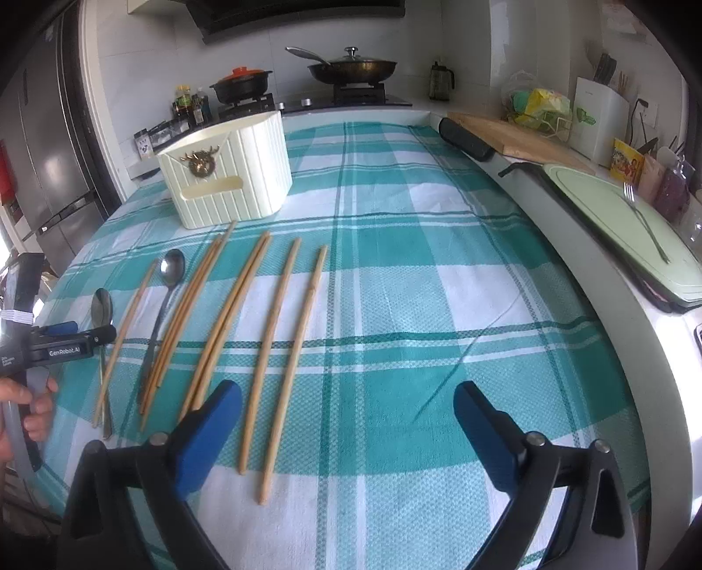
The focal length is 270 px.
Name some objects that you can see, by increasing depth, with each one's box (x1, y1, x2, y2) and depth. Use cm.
- wooden chopstick: [191, 235, 272, 410], 17.4 cm
- wooden chopstick: [140, 237, 220, 414], 23.6 cm
- metal spoon: [138, 249, 185, 401], 25.2 cm
- white plastic box: [158, 111, 292, 229], 28.1 cm
- wooden chopstick: [140, 221, 236, 431], 28.2 cm
- wooden cutting board: [448, 112, 595, 175], 32.5 cm

